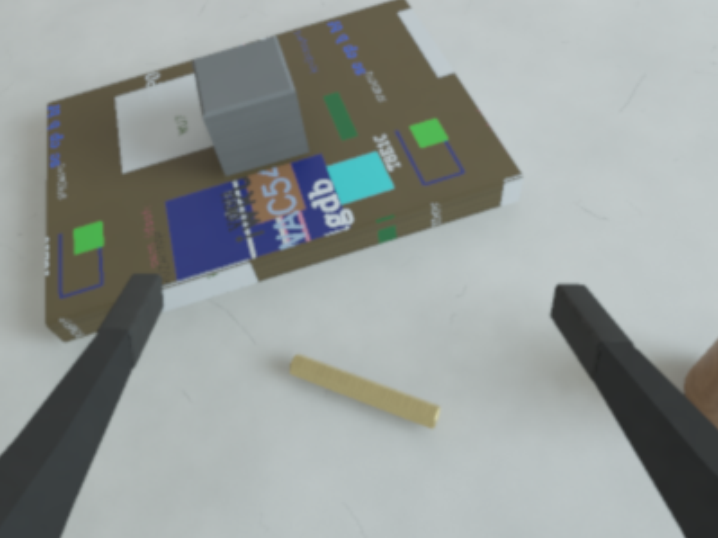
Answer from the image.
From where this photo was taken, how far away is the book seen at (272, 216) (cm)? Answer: 25.2
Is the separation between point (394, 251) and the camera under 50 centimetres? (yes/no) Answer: Yes
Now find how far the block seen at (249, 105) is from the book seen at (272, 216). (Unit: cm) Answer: 4.7
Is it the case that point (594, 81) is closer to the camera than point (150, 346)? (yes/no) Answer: No
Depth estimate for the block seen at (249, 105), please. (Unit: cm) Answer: 23.5
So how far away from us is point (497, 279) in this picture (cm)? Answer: 24.8
